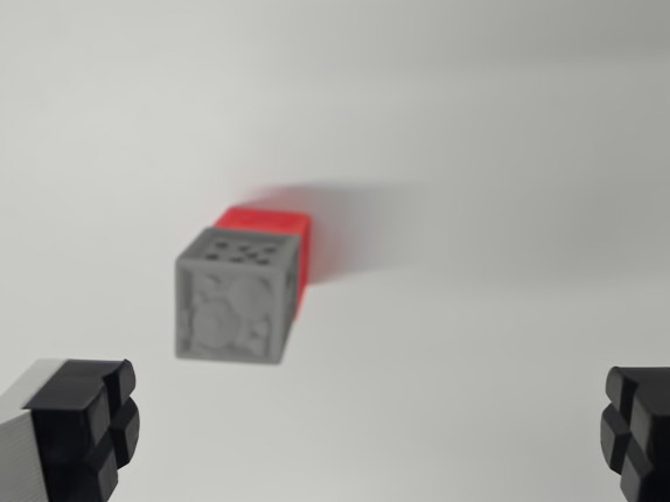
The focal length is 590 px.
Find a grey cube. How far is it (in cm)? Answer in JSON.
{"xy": [237, 274], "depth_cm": 29.1}
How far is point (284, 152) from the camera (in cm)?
38.2
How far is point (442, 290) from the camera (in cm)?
41.1
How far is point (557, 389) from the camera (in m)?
0.433
